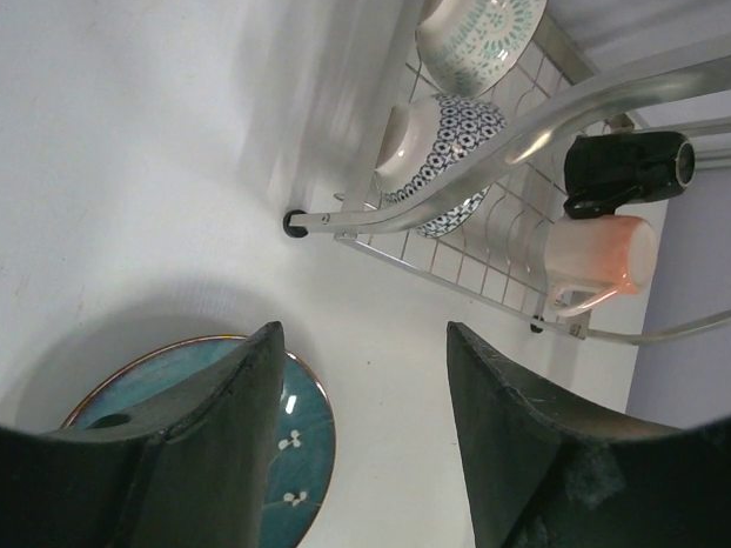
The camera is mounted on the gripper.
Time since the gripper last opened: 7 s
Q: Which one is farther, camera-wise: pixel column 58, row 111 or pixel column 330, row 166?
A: That's pixel column 330, row 166.
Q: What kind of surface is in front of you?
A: It is a plain, smooth white surface, like a tabletop or counter.
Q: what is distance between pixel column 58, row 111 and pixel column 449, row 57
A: Looks like 0.269 meters.
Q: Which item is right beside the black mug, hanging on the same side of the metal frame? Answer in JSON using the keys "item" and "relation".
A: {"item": "pale pinkish mug", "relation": "next to the black mug"}
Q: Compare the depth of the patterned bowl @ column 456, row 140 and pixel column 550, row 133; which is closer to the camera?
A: Going with pixel column 550, row 133.
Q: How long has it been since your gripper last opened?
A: 7 seconds
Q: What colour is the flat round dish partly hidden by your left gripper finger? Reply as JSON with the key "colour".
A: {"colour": "teal"}
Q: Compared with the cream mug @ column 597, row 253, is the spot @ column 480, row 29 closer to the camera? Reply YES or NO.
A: YES.
